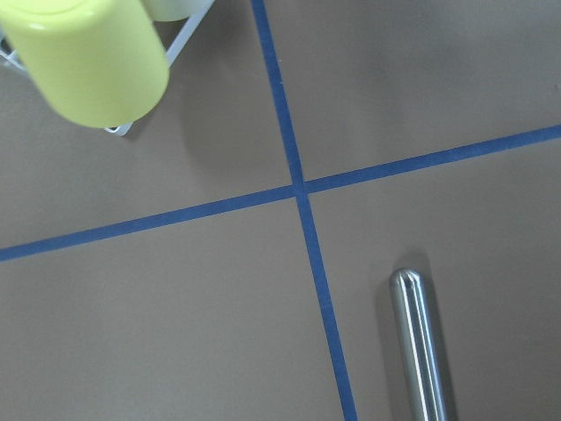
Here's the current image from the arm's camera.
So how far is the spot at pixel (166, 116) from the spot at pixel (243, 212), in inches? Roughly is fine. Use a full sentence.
The straight-line distance between the spot at pixel (166, 116) and the spot at pixel (243, 212) is 4 in.
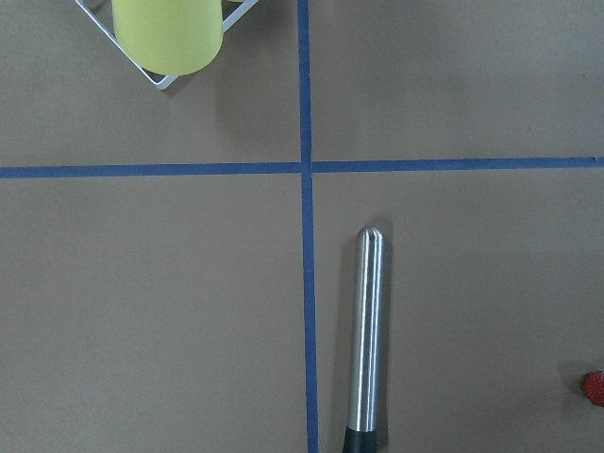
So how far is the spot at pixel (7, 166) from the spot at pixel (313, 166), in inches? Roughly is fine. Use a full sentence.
The straight-line distance between the spot at pixel (7, 166) and the spot at pixel (313, 166) is 11 in.
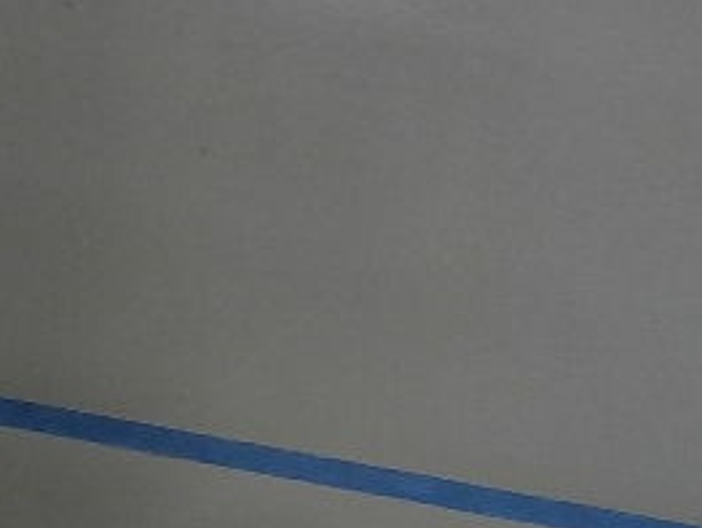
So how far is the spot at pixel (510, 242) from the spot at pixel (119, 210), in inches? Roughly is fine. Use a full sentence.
The straight-line distance between the spot at pixel (510, 242) and the spot at pixel (119, 210) is 6 in.
